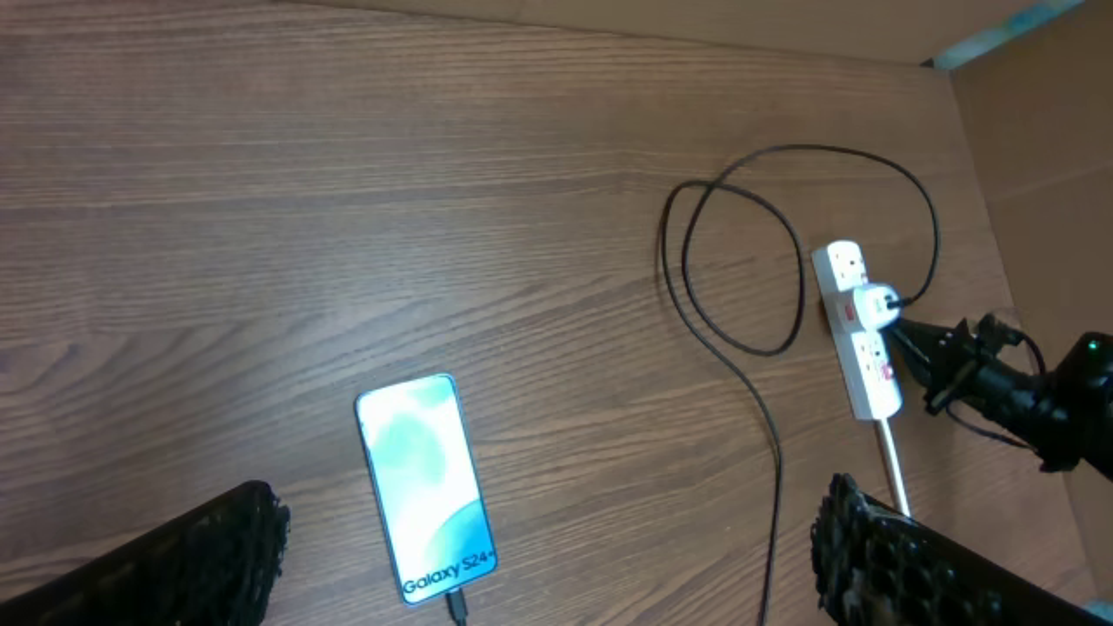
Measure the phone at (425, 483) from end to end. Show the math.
Real size ≈ 15.9 cm
Edges: (401, 382), (451, 589)
Apparent size = sqrt((451 - 401)^2 + (589 - 382)^2) = 213 px
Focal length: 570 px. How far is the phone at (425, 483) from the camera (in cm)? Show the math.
Depth = focal length * real size / apparent size = 570 * 15.9 / 213 = 42.5 cm
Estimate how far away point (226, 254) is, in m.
0.403
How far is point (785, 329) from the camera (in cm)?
63.0
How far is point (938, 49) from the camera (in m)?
0.821
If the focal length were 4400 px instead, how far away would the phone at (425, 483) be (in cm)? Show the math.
Depth = focal length * real size / apparent size = 4400 * 15.9 / 213 = 328.5 cm
